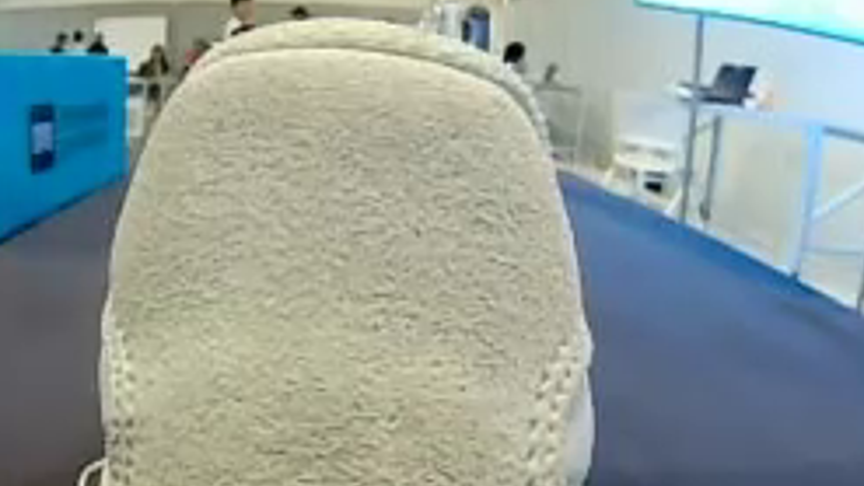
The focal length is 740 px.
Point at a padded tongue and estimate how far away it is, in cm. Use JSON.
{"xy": [348, 414], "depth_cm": 8.0}
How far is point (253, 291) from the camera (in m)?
0.083
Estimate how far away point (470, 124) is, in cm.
8.7
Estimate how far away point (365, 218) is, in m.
0.084
